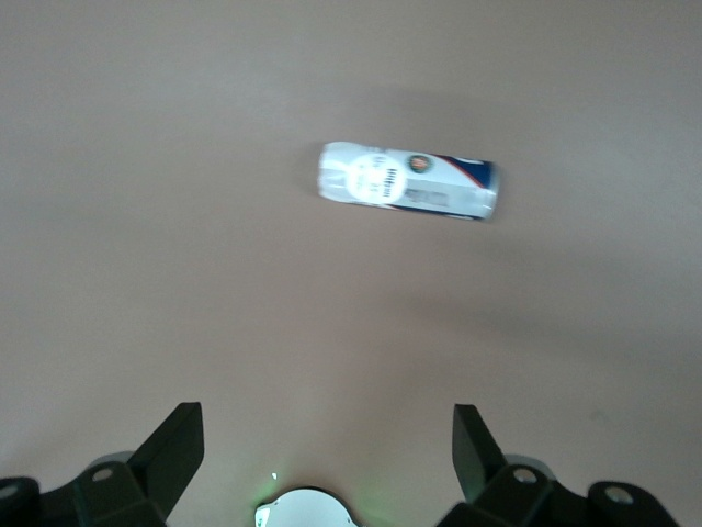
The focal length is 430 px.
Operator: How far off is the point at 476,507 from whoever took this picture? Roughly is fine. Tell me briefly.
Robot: 3 inches, roughly.
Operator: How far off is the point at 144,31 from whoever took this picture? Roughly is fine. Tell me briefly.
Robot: 22 inches, roughly.
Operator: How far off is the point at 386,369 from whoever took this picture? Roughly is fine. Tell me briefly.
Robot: 26 inches, roughly.
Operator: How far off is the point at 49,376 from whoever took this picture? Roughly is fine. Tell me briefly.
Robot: 28 inches, roughly.
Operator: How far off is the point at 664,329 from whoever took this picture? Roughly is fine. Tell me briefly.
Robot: 24 inches, roughly.
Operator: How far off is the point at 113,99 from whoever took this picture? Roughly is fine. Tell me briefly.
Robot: 23 inches, roughly.
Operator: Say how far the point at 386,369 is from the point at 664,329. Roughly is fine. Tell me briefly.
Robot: That's roughly 16 inches.
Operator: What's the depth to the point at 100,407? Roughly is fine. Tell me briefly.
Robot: Roughly 28 inches from the viewpoint.
